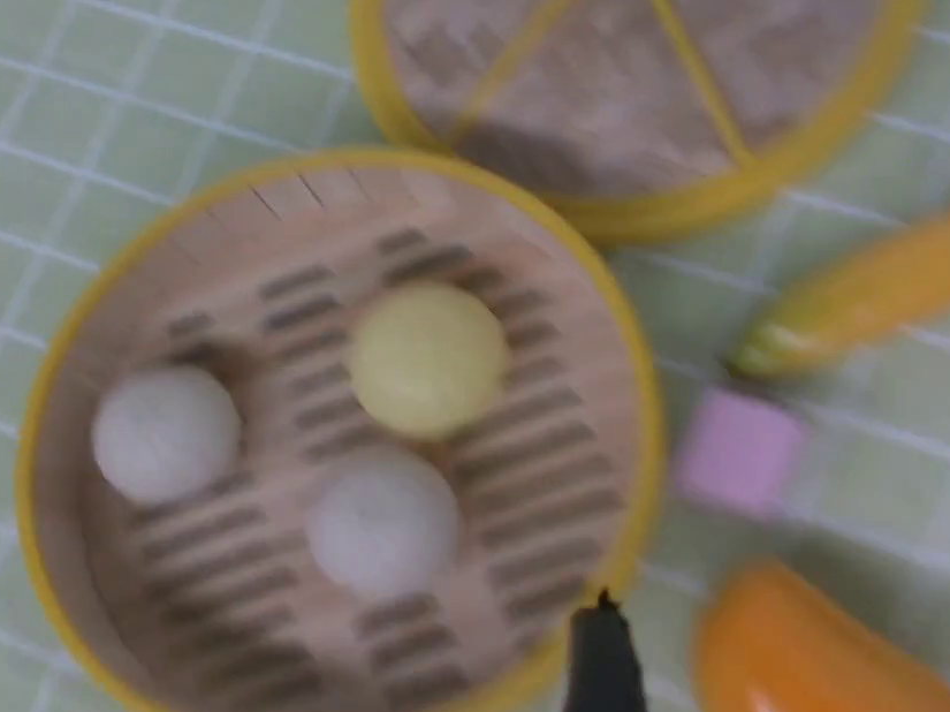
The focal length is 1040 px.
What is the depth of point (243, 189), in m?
0.389
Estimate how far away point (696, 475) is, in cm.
36.7
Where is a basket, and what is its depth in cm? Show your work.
Pixel: (293, 675)
Opposite edges: (21, 523), (658, 389)
Size in the image = √((658 - 21)² + (523 - 389)²) = 651 px
Real size ≈ 22.6 cm
Depth = focal length · real size / size in the image = 1040 · 22.6 / 651 = 36.1 cm
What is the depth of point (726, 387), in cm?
40.0
